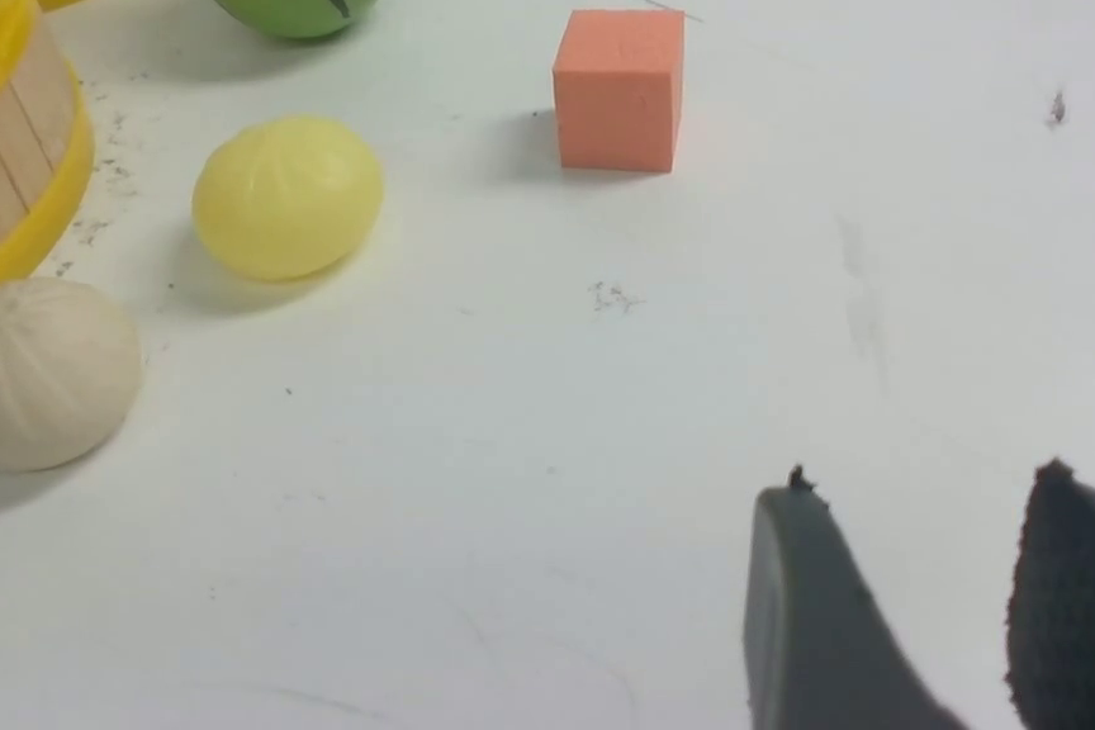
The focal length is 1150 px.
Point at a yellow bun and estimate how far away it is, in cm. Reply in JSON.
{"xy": [288, 194], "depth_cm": 30.5}
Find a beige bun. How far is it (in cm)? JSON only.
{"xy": [29, 371], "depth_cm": 27.1}
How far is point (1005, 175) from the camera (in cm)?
31.4
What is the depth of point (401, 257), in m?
0.328
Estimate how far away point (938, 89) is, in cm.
34.5
